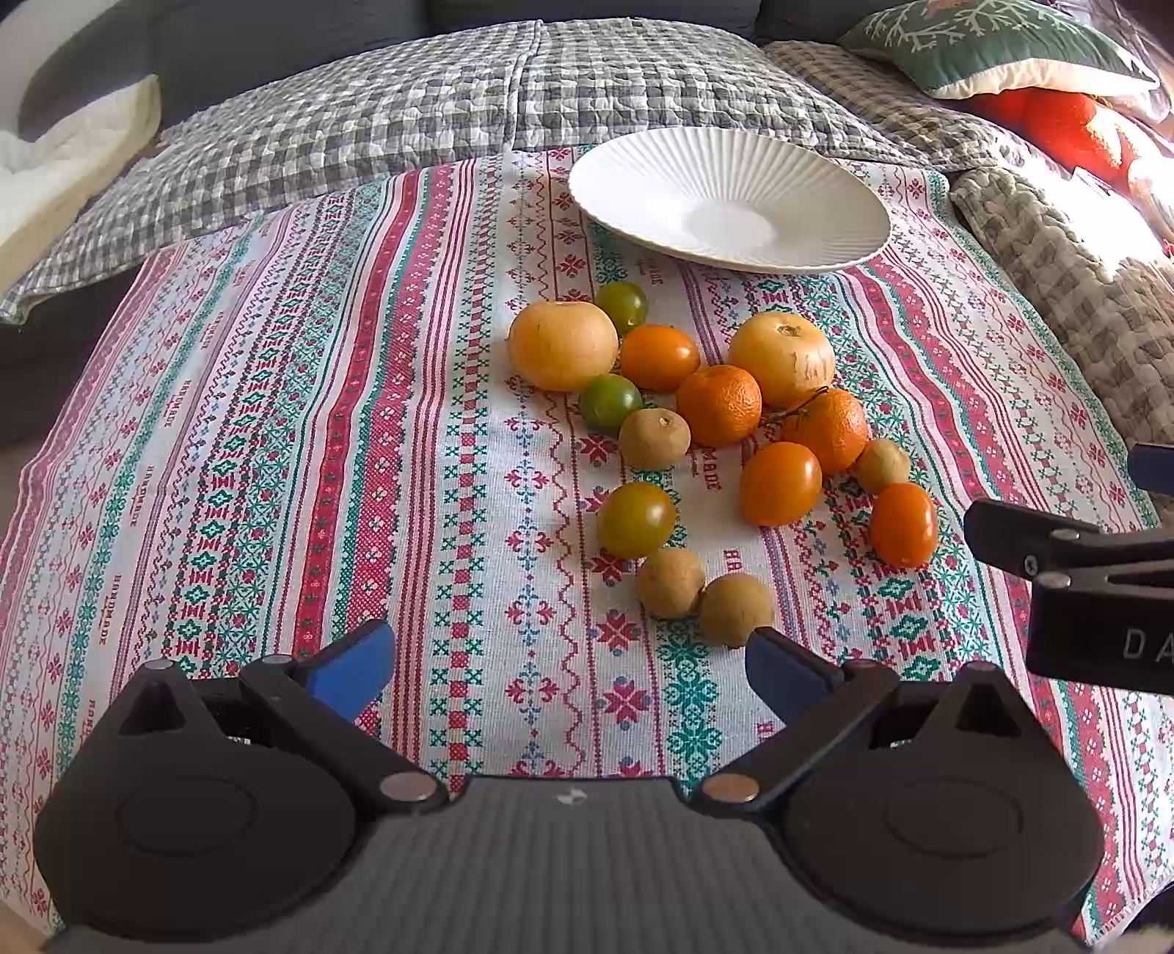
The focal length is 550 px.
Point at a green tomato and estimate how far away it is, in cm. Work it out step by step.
Pixel: (637, 514)
Opposite edges: (598, 520), (675, 520)
Size in the image = 675 - 598 = 77 px
Actual size ≈ 2.9 cm
Depth = focal length · actual size / size in the image = 550 · 2.9 / 77 = 20.7 cm
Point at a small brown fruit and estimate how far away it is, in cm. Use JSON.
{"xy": [735, 604], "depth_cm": 18.0}
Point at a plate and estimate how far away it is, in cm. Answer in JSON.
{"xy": [739, 200], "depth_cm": 34.1}
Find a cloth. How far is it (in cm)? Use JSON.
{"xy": [323, 448], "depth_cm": 24.9}
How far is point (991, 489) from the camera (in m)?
0.213
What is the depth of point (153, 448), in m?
0.264
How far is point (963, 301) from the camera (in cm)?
28.1
